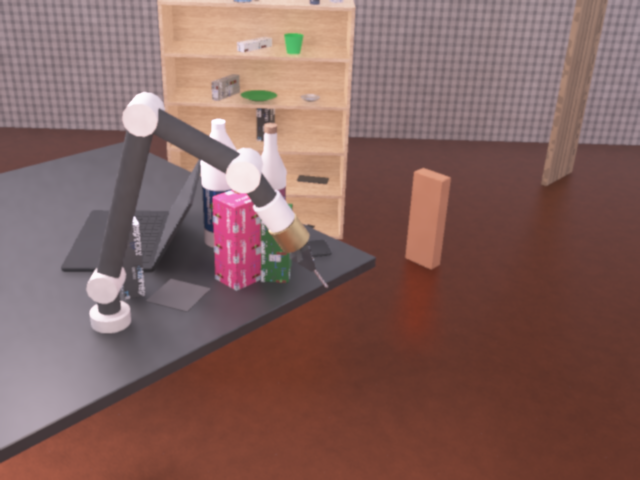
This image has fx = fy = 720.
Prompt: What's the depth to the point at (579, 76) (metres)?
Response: 4.03 metres

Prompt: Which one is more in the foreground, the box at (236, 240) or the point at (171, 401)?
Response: the box at (236, 240)

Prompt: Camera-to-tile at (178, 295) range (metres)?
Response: 1.58 metres

